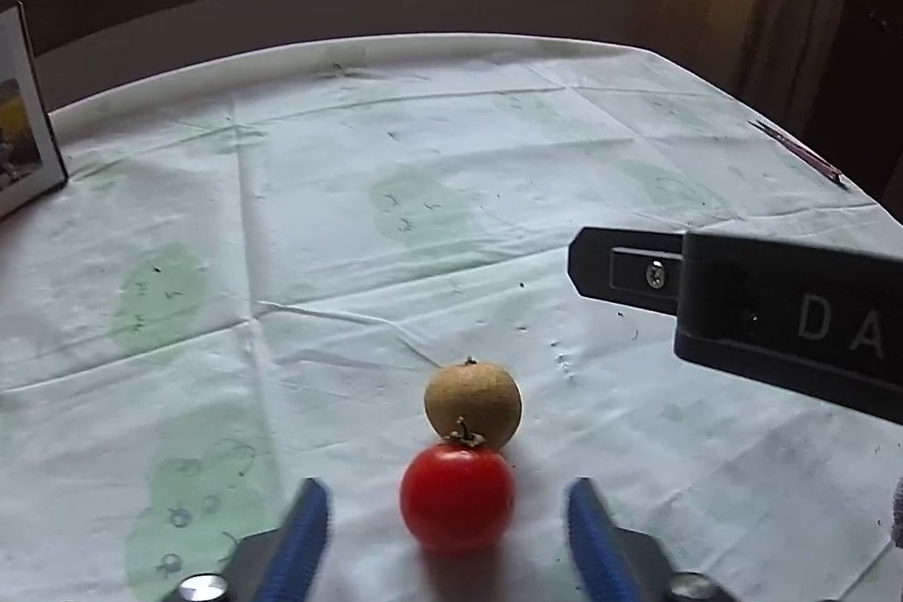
[INFO] the red tomato est. width: 1 in
[INFO] estimated depth of the red tomato: 5 in
